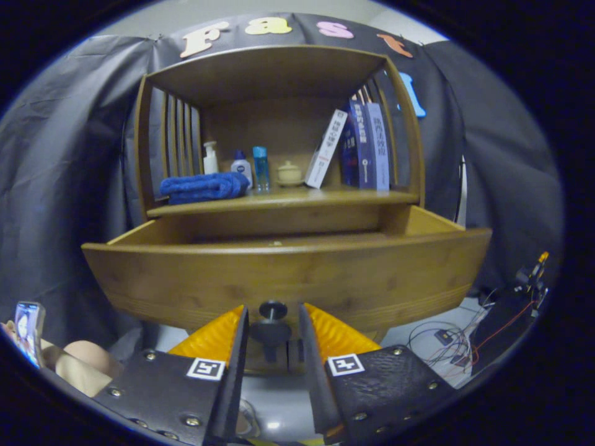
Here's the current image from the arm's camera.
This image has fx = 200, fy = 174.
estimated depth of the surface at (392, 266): 16.6 cm
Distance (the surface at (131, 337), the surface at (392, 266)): 95.3 cm
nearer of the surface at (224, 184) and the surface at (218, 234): the surface at (224, 184)
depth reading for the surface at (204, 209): 32.4 cm
